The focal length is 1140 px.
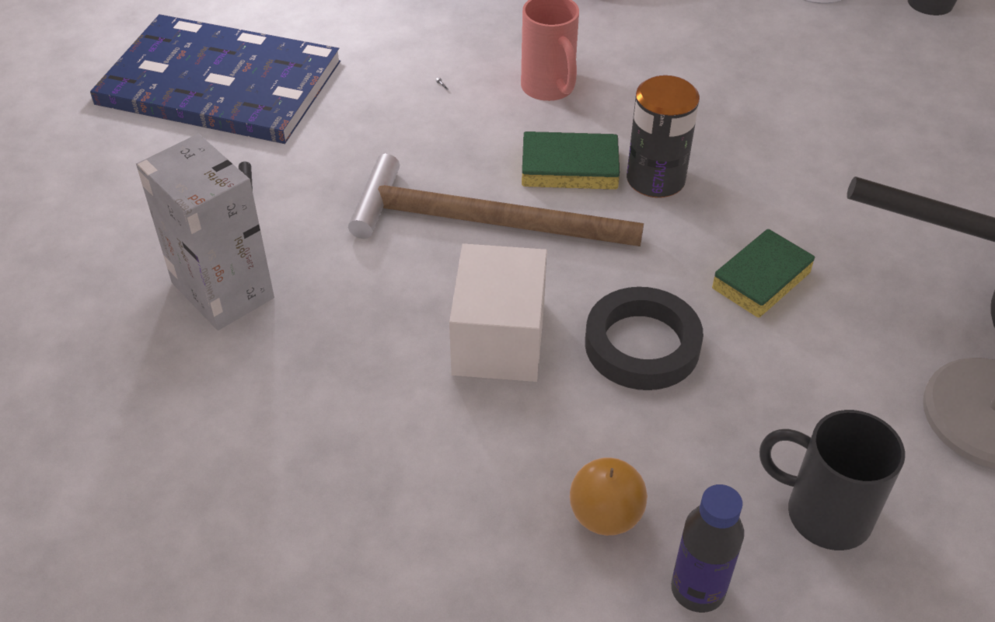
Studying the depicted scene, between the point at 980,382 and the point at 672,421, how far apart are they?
0.956 ft

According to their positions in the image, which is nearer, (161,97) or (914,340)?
(914,340)

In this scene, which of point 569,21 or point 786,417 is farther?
point 569,21

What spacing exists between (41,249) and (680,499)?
71.0 cm

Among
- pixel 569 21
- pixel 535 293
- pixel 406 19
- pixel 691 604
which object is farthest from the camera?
pixel 406 19

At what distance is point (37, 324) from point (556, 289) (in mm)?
518

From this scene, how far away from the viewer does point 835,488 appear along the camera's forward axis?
2.956 ft

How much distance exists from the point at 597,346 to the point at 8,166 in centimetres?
70.9

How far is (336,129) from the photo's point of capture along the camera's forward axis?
1.333m

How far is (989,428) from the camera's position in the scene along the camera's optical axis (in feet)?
3.356

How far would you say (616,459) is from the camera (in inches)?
37.59

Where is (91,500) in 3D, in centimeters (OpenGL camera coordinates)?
(-35.4, -16.5, -98.9)

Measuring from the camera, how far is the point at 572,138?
1.284 m

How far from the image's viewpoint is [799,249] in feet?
3.825

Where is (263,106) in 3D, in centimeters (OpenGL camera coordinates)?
(-27.3, 23.9, -132.9)

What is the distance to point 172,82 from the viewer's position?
1360 mm

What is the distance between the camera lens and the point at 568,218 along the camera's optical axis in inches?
47.07

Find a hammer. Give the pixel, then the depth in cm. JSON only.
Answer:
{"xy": [478, 211], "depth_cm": 120.8}
